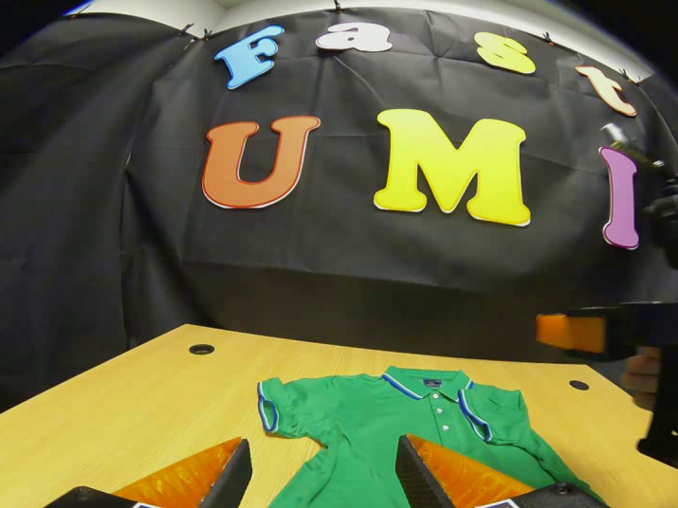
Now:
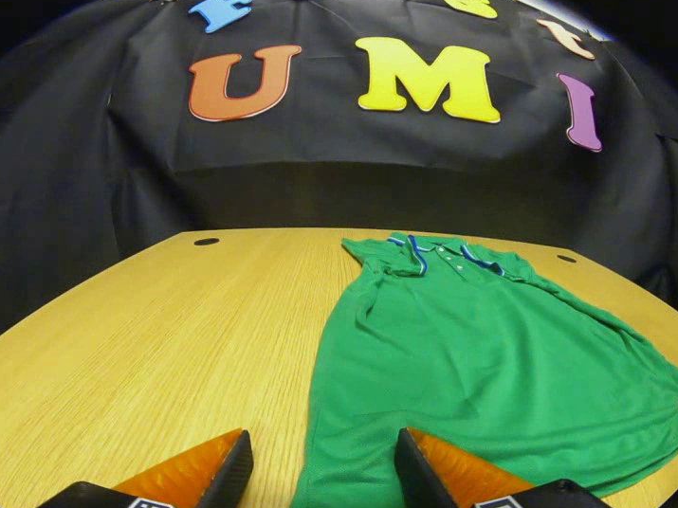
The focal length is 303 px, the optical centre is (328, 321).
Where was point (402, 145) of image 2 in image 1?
[416, 258]
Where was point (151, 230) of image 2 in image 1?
[159, 315]
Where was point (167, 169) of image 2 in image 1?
[176, 254]
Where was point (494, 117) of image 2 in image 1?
[523, 219]
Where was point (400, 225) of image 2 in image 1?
[405, 347]
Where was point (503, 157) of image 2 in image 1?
[528, 272]
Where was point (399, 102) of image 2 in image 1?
[419, 201]
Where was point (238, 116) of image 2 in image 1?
[248, 205]
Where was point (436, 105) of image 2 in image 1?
[460, 205]
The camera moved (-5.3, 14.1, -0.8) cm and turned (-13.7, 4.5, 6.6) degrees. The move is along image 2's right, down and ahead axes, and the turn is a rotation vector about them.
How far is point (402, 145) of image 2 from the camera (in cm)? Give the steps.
In image 1: (416, 258)
Lens distortion: too large to triangulate
Depth by eye ≈ 53.5 cm
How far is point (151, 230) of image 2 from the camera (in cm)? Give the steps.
In image 1: (159, 315)
Lens distortion: too large to triangulate
Depth by eye ≈ 67.9 cm
